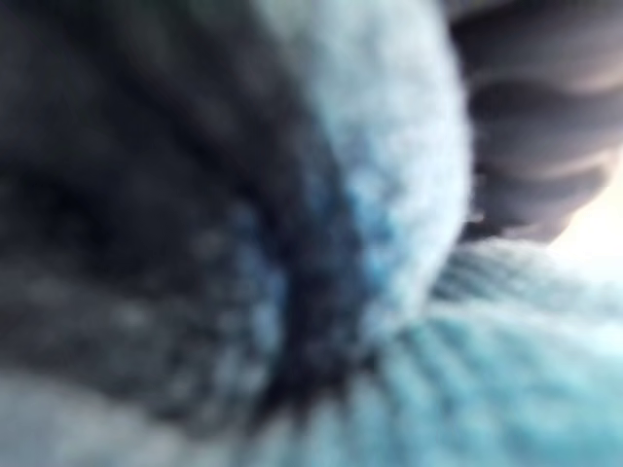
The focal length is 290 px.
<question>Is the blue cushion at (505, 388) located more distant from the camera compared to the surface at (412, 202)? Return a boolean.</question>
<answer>False</answer>
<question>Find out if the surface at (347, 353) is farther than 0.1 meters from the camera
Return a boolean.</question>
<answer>False</answer>
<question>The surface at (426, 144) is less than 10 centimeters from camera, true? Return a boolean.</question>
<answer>True</answer>
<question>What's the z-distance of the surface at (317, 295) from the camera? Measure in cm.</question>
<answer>About 6.3 centimeters.</answer>
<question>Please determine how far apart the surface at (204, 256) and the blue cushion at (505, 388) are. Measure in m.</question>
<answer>About 0.060 meters.</answer>
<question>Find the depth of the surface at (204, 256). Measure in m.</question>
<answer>About 0.062 meters.</answer>
